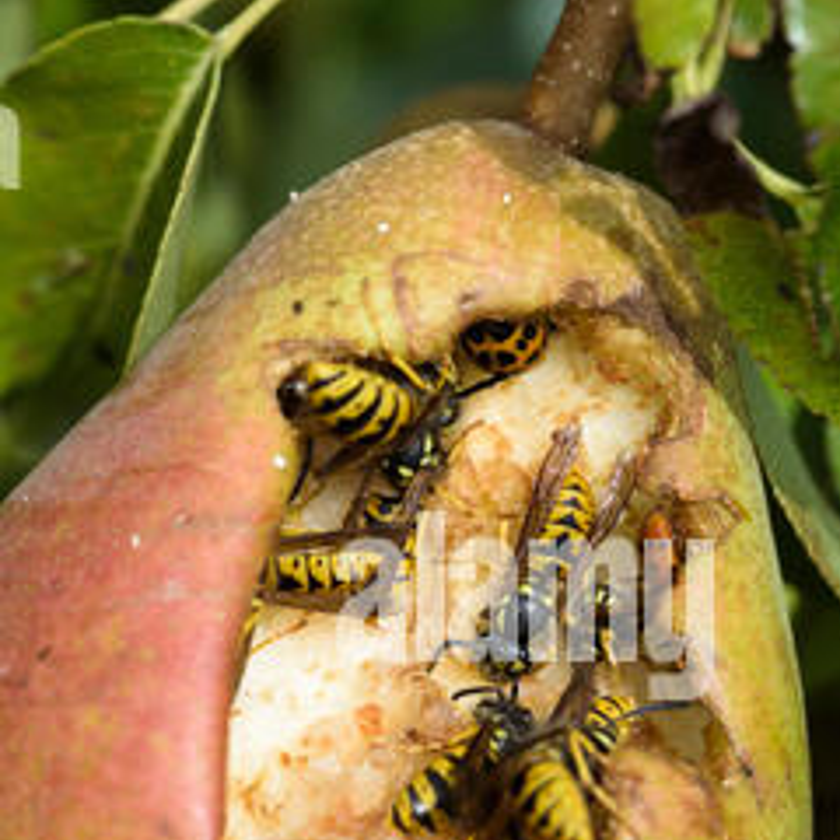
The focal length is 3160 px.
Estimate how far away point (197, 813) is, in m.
0.162
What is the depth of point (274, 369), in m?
0.172
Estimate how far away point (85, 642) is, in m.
0.167
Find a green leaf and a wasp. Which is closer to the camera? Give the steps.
Green leaf: at (831, 530), depth: about 19.7 cm
Wasp: at (547, 558), depth: about 17.6 cm
Comparison: 17.6 < 19.7
Answer: wasp
